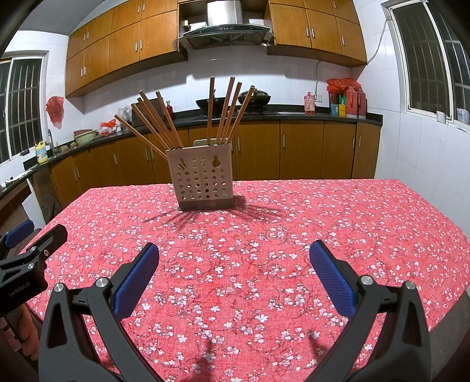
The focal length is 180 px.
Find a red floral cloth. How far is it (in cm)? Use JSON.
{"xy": [235, 304], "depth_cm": 19.3}
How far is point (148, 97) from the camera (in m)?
1.754
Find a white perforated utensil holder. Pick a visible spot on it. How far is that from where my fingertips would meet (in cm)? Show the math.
Where the fingertips would meet: pixel (236, 240), depth ≈ 12.9 cm
White perforated utensil holder: pixel (201, 171), depth ≈ 36.4 cm
Ahead = object depth - fingertip depth = 36.4 - 12.9 = 23.5 cm
Right of the fingertips ≈ -6.8 cm
Down from the fingertips ≈ -7.5 cm
Distance = √(ahead² + right² + down²) = √(23.5² + (-6.8)² + (-7.5)²) = 25.6 cm
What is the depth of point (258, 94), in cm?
147.3
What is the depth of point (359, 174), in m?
1.594
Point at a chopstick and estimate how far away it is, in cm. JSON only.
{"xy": [152, 146], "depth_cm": 33.7}
